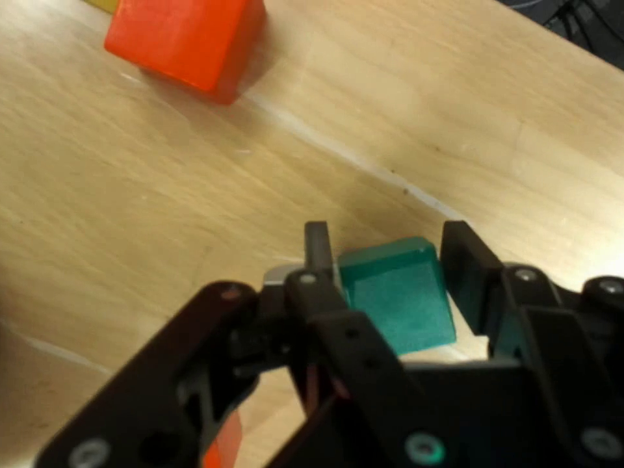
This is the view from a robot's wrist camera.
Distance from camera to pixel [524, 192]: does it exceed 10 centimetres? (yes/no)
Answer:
Yes
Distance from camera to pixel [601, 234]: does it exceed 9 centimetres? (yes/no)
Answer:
Yes
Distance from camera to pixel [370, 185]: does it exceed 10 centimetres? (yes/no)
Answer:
Yes
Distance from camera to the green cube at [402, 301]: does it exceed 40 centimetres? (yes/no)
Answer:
No
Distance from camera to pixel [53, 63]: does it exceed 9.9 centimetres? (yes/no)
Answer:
Yes
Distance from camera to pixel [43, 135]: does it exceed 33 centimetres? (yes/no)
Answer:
No
